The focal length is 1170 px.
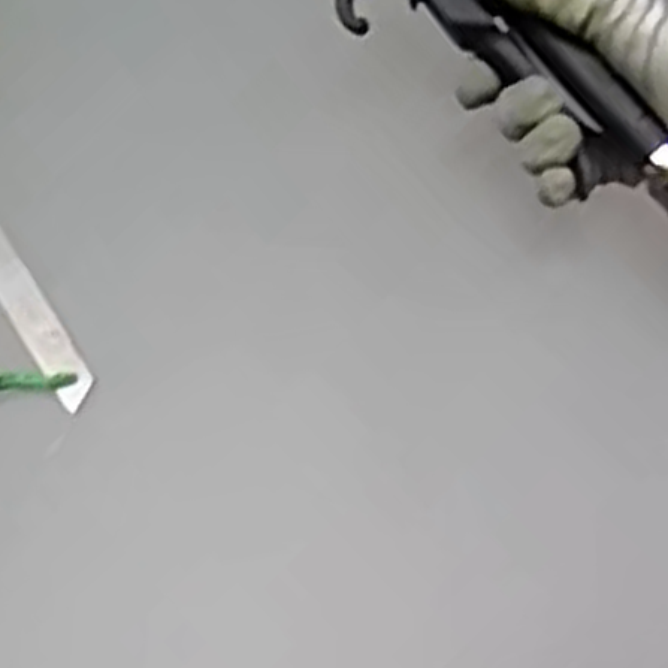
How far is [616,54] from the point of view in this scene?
0.482 m

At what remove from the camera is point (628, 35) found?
472mm

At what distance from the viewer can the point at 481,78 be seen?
1.693 feet

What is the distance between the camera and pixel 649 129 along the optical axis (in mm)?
493

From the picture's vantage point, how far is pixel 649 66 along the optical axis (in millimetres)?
474

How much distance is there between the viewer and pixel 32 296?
0.540 m
